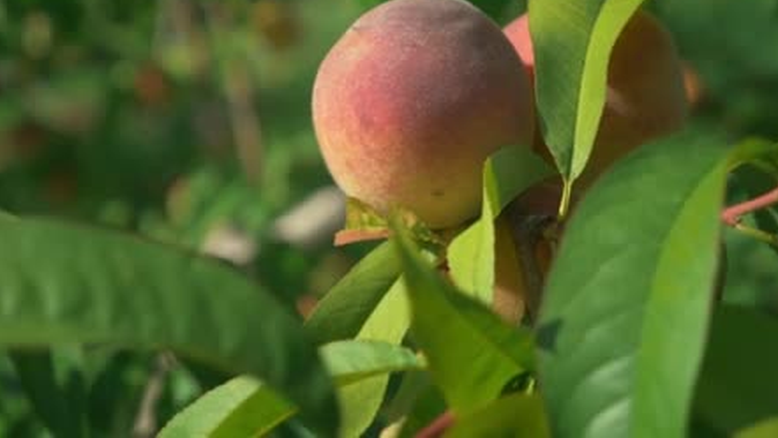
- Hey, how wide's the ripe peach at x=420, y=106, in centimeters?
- 6.5 cm.
